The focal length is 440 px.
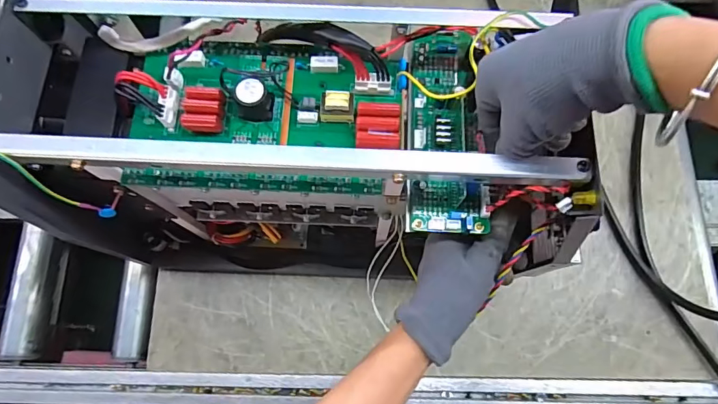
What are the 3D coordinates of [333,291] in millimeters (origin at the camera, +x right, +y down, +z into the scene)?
(-33, 114, 561)

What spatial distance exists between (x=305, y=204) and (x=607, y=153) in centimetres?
44.0

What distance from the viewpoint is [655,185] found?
1.952 ft

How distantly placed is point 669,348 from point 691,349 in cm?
2.5

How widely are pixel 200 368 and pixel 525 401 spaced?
398mm

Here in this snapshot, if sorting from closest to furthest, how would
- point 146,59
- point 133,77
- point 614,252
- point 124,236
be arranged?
point 133,77
point 146,59
point 124,236
point 614,252

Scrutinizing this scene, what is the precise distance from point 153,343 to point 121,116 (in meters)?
0.317

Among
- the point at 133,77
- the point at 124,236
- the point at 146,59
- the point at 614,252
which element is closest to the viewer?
the point at 133,77

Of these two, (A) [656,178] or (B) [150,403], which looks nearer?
(B) [150,403]

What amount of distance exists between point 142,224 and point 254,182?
27.3cm

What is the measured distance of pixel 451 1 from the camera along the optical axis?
2.223 feet

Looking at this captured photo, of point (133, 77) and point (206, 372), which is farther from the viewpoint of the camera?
point (206, 372)

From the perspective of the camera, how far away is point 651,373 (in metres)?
0.538

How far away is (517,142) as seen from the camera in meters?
0.275

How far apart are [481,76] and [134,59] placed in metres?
0.284

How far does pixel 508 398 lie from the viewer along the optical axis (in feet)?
1.765

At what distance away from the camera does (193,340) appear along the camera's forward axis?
0.545 m

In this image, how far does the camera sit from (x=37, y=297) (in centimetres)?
58.8

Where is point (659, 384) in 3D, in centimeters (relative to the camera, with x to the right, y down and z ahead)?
(36.2, 22.1, 53.6)

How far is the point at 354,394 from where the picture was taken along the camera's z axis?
12.23 inches

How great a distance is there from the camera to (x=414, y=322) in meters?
0.332

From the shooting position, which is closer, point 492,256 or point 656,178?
point 492,256

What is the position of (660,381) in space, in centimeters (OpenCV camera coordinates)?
(36.4, 21.8, 53.6)
